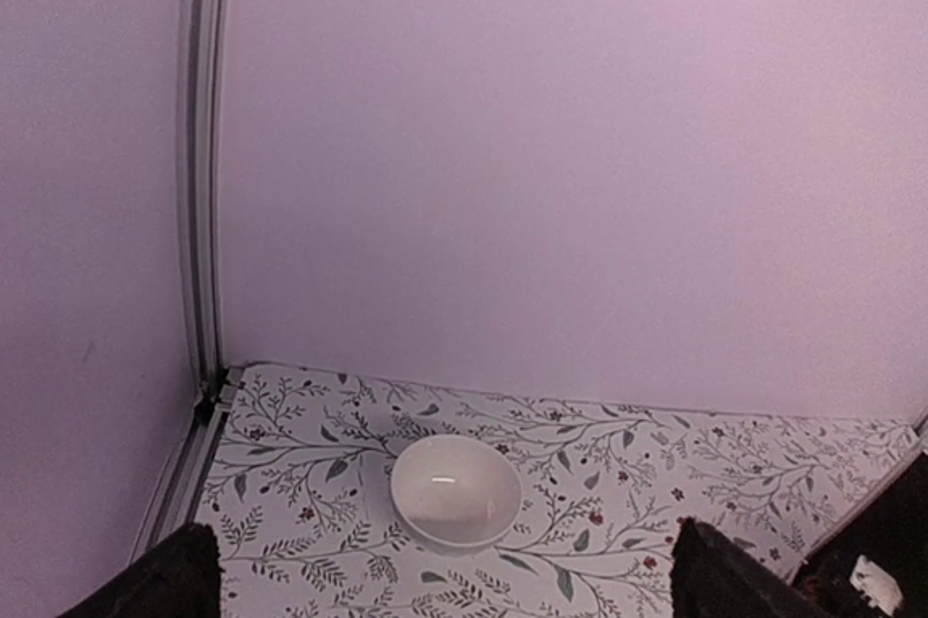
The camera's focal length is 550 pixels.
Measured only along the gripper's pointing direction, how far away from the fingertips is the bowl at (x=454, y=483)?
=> Approximately 11.8 inches
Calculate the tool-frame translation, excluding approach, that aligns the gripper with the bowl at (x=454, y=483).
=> 0.3 inches to the right and 11.5 inches down
